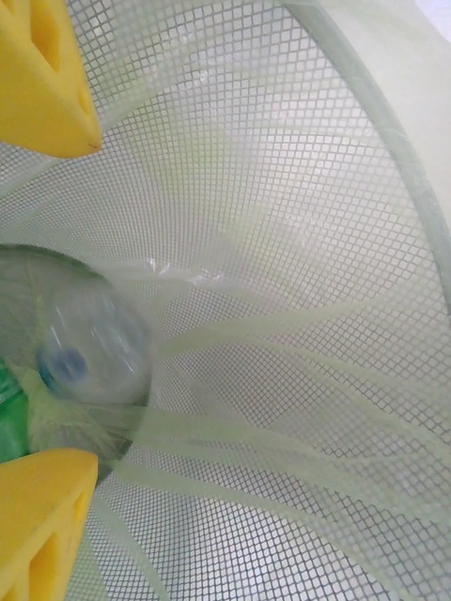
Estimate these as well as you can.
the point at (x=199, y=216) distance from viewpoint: 20.4 centimeters
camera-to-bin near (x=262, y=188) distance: 17.0 centimeters
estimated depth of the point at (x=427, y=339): 13.4 centimeters
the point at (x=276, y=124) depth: 14.7 centimeters
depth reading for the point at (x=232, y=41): 12.8 centimeters
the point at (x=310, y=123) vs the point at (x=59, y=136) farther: the point at (x=310, y=123)
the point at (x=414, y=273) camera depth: 13.8 centimeters
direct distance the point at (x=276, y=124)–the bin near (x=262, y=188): 3.0 centimeters
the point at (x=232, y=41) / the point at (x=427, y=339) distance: 12.7 centimeters
